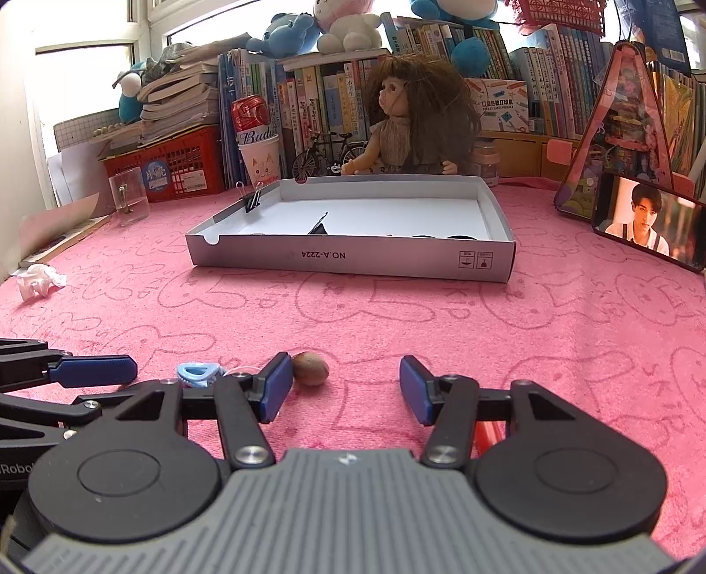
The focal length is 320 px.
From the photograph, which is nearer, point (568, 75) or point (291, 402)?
point (291, 402)

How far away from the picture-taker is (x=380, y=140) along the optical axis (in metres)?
0.50

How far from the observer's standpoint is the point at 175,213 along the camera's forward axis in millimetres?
546

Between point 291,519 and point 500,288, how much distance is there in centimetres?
23.6

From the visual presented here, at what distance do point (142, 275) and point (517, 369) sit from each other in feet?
1.19

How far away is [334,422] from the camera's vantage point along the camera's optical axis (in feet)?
0.49

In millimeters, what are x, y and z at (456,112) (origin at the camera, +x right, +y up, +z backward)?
(151, 238, -405)

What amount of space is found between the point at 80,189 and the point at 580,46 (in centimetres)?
116.9

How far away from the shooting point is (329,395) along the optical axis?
16.5 centimetres

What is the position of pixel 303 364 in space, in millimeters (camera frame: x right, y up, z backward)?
(-23, -43, -166)

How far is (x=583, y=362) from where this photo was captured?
0.515ft

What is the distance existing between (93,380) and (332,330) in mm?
156

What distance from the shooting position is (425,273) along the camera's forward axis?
255mm

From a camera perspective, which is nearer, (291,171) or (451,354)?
(451,354)

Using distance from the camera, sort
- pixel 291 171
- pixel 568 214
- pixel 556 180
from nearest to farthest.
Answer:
pixel 568 214 → pixel 556 180 → pixel 291 171

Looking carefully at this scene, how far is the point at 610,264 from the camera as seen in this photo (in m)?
0.25

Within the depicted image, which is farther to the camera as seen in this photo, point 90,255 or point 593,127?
point 90,255

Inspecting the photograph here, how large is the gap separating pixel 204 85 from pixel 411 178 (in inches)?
18.39

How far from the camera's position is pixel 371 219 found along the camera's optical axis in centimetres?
38.5

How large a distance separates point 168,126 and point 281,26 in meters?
0.33

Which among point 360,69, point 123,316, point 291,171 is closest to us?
point 123,316

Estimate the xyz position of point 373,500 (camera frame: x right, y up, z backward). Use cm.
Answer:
(0.4, -3.6, -4.5)

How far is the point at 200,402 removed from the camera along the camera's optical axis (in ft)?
0.28
